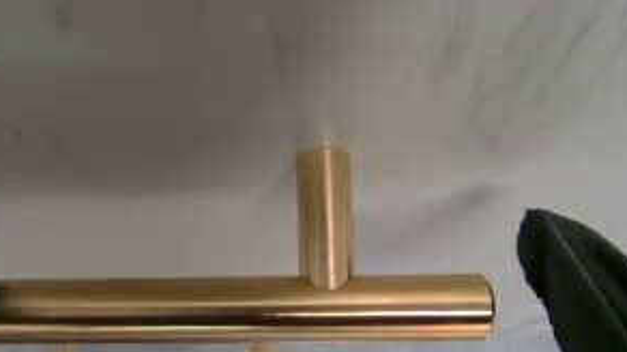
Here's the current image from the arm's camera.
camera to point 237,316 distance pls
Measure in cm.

I'd say 13.5 centimeters.

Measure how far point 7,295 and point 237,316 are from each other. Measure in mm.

Around 45 millimeters, point to point.

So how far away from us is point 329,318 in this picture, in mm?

Close to 136 millimeters.

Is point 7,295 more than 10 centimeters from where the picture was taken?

yes

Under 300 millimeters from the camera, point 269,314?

yes

